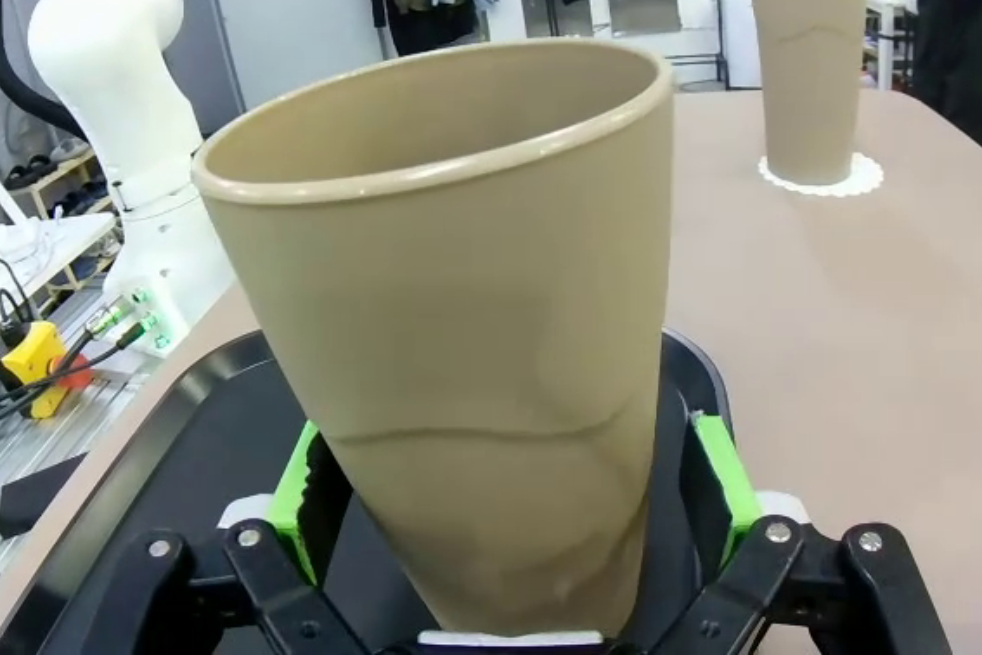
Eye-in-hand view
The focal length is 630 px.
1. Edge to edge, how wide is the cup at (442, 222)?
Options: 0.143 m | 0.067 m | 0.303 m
0.067 m
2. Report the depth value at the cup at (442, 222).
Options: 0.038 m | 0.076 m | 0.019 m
0.076 m
